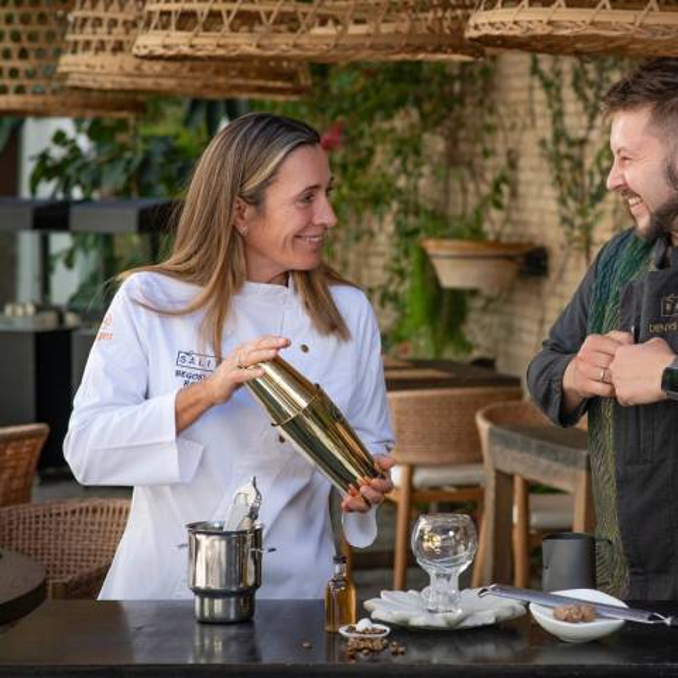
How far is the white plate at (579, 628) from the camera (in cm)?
264.8
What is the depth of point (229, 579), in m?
2.777
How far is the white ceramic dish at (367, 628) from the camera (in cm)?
265.6
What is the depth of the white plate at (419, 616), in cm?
274.6
